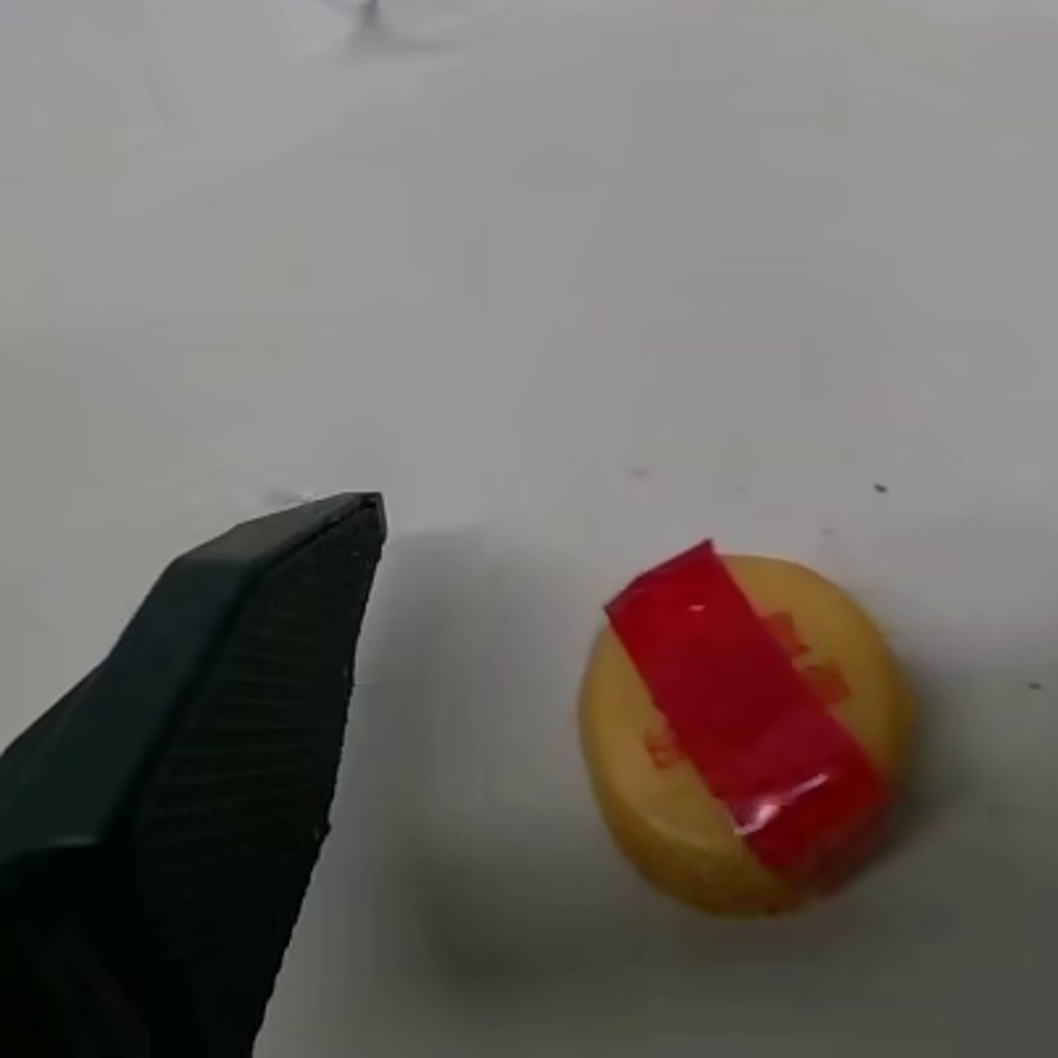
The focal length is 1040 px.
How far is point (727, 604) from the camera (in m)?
0.087
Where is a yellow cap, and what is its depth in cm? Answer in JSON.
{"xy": [677, 832], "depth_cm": 8.1}
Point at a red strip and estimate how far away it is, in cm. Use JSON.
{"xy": [798, 788], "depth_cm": 7.9}
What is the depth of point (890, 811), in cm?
9.2
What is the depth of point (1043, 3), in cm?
15.8
